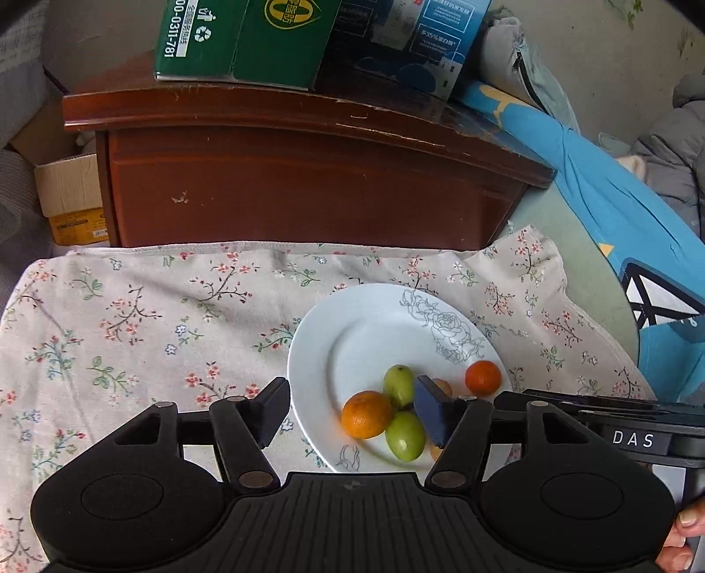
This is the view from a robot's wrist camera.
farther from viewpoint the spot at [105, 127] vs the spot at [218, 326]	The spot at [218, 326]
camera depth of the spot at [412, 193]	12.2 inches
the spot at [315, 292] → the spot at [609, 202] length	13.0 inches
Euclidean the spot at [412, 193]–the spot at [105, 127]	10.9 inches
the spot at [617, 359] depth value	10.2 inches
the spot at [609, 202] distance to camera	10.4 inches
